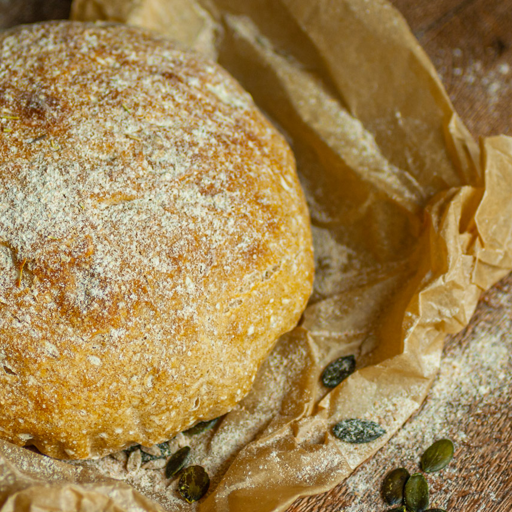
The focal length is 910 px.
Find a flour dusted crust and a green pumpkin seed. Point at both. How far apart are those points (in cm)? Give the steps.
Flour dusted crust: pixel (73, 235), depth ~ 22.2 cm
Green pumpkin seed: pixel (357, 431), depth ~ 24.2 cm
Gap in the image plane ~ 9.0 cm
Depth gap = 24.2 - 22.2 = 2.0 cm
Distance = sqrt(gap in the image plane**2 + depth gap**2) = sqrt(9.0**2 + 2.0**2) = 9.2 cm
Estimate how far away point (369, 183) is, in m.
0.28
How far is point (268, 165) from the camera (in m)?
0.25
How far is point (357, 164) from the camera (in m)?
0.28
